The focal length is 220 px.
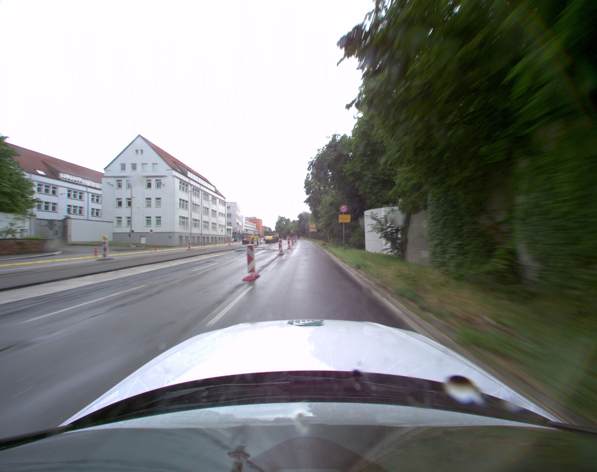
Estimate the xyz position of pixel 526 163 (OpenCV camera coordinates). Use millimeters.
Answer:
(4909, -1538, 4908)

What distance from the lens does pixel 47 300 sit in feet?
18.8

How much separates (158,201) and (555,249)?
54.1 meters

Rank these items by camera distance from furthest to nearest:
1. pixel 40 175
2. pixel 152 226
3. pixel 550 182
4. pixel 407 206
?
pixel 40 175
pixel 152 226
pixel 407 206
pixel 550 182

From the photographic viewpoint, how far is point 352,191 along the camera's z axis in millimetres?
27498

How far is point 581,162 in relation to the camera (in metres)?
3.85

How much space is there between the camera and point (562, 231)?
409 centimetres

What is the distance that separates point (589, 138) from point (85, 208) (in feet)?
268

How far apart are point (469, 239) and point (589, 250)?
3852mm

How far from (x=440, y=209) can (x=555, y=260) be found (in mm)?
4682

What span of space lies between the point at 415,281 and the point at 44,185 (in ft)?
246

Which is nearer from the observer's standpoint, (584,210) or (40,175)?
(584,210)

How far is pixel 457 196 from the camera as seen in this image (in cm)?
805

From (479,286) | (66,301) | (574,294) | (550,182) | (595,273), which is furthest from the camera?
(66,301)

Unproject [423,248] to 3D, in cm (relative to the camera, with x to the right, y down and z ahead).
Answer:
(661, 76, 1219)

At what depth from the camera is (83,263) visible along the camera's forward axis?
12961 mm

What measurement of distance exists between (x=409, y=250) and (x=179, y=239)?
4710 centimetres

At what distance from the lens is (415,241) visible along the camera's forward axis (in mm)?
12705

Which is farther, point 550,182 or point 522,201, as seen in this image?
point 522,201

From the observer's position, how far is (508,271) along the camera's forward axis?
4.87 m

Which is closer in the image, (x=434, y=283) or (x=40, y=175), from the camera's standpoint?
(x=434, y=283)

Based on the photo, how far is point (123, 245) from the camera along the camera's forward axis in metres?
39.5

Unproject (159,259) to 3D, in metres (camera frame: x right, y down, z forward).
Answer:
(-9.52, 1.63, 14.89)
